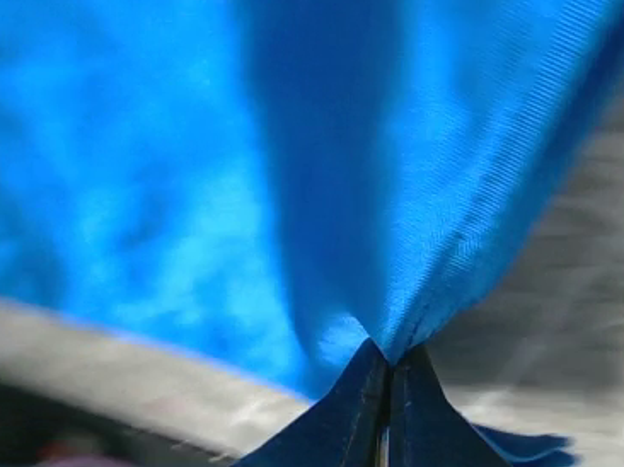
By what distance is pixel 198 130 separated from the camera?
235 mm

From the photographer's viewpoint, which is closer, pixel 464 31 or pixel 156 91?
pixel 464 31

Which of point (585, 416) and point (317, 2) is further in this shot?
point (585, 416)

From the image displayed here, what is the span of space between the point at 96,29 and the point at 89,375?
245 mm

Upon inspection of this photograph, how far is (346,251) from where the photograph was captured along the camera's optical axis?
0.220 meters

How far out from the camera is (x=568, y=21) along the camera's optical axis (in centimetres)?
14.9

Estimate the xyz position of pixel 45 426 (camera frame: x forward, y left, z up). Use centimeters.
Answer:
(47.9, 18.0, -13.2)

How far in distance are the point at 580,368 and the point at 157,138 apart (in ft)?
0.554

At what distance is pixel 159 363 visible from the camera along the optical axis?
363mm

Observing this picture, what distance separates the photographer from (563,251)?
0.196m

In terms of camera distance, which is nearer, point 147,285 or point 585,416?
point 585,416

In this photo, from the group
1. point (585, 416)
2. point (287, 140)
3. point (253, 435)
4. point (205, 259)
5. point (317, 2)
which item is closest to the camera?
point (317, 2)

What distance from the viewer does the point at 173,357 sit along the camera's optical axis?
35.1cm

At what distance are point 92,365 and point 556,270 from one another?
290mm

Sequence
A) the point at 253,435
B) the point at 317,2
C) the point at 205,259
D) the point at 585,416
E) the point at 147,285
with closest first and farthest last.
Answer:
the point at 317,2 → the point at 585,416 → the point at 205,259 → the point at 147,285 → the point at 253,435

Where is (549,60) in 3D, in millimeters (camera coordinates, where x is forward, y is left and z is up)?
(155, -56, 41)

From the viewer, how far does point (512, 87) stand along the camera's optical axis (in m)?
0.163

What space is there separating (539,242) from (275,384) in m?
0.152

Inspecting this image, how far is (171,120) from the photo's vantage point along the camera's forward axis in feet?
0.781

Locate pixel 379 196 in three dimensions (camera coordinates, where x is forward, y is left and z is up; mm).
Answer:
(197, -20, 11)

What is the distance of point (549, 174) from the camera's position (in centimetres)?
17.8

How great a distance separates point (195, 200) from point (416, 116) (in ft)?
0.350

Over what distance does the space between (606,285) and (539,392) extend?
63 mm
